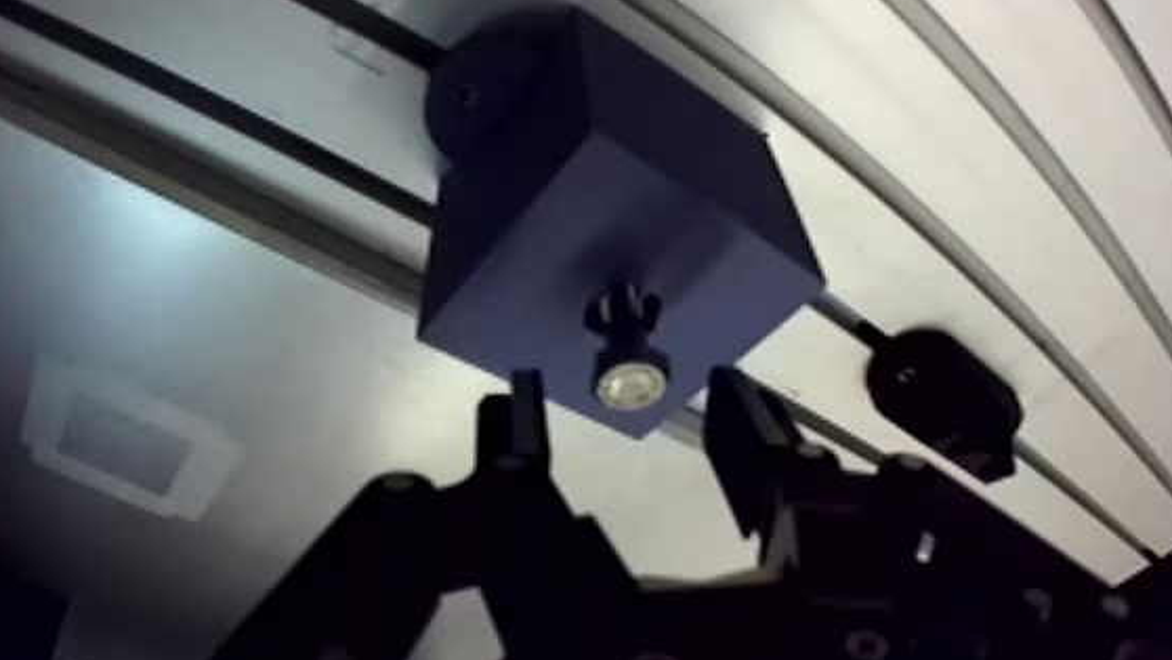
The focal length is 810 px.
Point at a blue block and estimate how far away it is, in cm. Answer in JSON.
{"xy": [614, 183], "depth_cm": 16.9}
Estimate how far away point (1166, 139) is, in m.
0.223
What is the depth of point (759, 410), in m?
0.152
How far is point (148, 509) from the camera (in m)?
0.380
